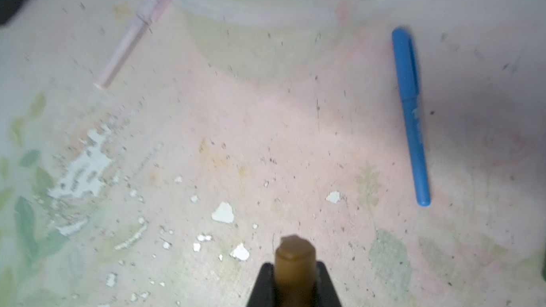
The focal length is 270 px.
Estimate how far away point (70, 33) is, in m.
0.297
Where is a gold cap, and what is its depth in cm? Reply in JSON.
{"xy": [294, 258], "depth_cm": 7.9}
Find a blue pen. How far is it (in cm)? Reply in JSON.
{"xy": [411, 117], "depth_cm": 21.9}
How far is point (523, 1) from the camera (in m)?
0.224
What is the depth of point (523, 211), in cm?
20.6
